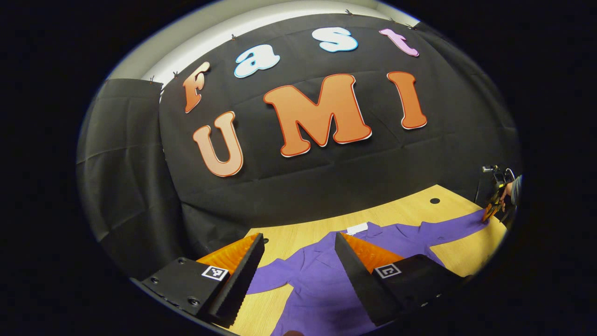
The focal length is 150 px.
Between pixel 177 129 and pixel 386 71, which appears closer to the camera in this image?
pixel 386 71

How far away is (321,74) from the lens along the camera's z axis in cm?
48.5

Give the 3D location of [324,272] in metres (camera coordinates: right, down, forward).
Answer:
(0.085, 0.357, 0.363)

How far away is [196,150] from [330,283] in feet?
3.022

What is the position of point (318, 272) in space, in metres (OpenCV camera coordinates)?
(0.067, 0.362, 0.371)

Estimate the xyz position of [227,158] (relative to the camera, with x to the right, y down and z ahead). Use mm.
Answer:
(-347, -76, 677)

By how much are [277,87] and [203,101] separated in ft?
1.404

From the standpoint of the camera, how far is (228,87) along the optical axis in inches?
22.06

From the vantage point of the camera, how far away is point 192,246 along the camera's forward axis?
73.2cm

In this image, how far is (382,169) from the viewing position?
58.0 cm

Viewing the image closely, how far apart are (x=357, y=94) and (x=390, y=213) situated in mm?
601

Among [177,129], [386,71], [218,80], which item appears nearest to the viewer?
[386,71]

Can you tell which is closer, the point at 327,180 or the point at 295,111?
the point at 295,111

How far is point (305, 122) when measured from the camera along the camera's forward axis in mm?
558

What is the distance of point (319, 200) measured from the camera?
26.76 inches

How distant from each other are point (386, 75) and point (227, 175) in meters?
0.939

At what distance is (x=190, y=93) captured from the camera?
59.4 centimetres

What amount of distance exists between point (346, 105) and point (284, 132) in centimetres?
27.8

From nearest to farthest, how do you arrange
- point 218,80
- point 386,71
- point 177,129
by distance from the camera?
point 386,71 < point 218,80 < point 177,129

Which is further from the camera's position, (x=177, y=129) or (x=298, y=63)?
(x=177, y=129)

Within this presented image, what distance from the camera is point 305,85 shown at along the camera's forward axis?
20.23 inches

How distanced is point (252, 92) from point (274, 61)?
20.0cm

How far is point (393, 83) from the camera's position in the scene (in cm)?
43.1
